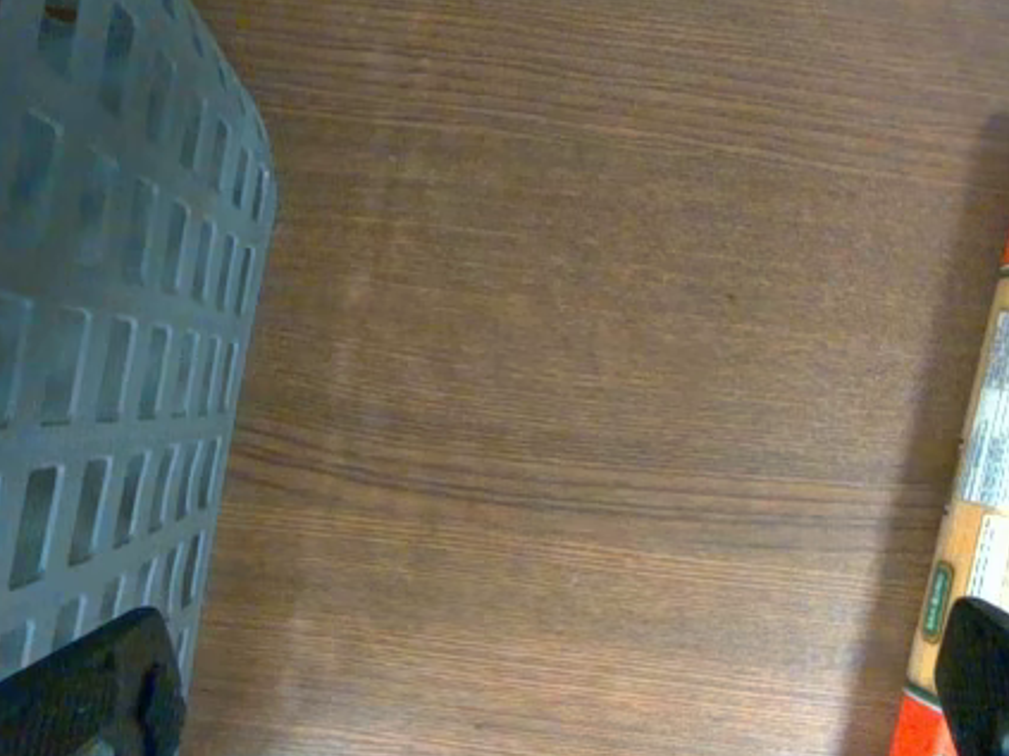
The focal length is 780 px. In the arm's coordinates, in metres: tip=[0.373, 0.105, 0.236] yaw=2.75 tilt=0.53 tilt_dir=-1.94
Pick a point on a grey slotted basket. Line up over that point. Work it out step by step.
Grey slotted basket: pixel (39, 182)
Going straight down, the gripper lands at: (569, 491)
Gap right in the image ≈ -0.122 m
Gap up in the image ≈ 0.083 m
Image right, in the arm's axes = (cos(yaw), sin(yaw)) = (cos(2.75), sin(2.75)) = (-0.924, 0.382)
Image up, in the arm's axes = (-sin(yaw), cos(yaw)) = (-0.382, -0.924)
Move = gap right · image right + gap up · image up = -0.122 · (-0.924, 0.382) + 0.083 · (-0.382, -0.924) = (0.081, -0.123) m
Goal = tip + move = (0.373, 0.105) + (0.081, -0.123) = (0.454, -0.018) m
Length of the move = √(0.081² + (-0.123)²) = 0.147 m
Lined up before the move (within 0.02 m)? 0.147 ≥ 0.02, so no
